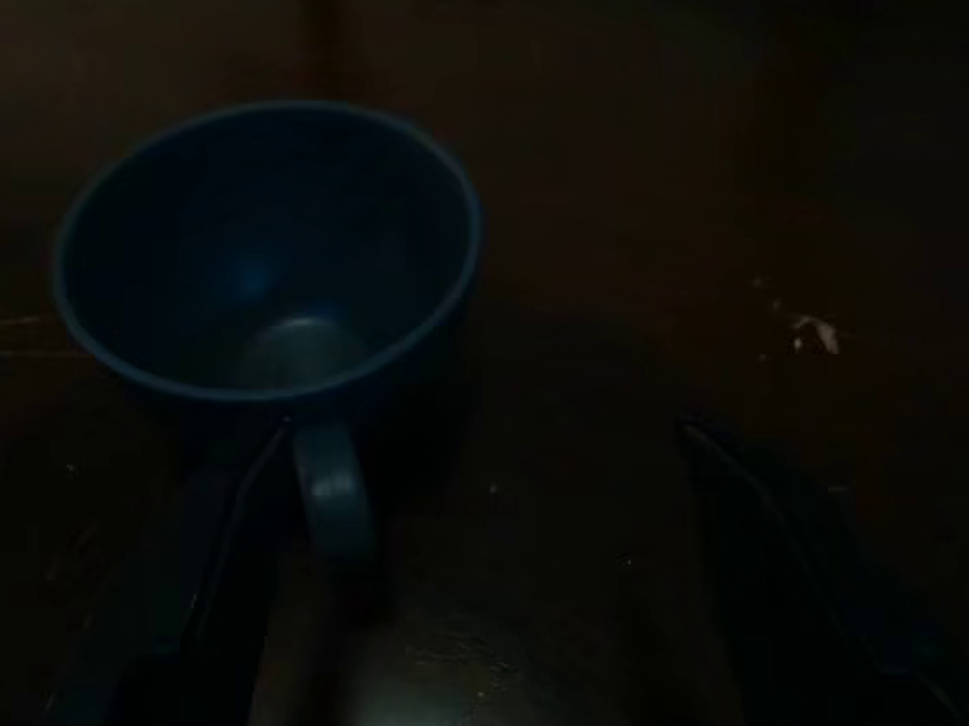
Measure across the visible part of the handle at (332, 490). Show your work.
True size ≈ 2.7 cm
Edges: (318, 427), (351, 571)
Size in the image = √((351 − 318)² + (571 − 427)²) = 148 px
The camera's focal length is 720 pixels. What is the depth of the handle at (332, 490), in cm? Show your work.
Depth = focal length × true size / size in the image = 720 × 2.7 / 148 = 13.1 cm
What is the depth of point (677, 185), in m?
0.268
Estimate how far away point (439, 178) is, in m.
0.178
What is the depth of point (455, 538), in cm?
18.0
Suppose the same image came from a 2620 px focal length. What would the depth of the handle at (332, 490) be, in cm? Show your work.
Depth = focal length × true size / size in the image = 2620 × 2.7 / 148 = 47.8 cm
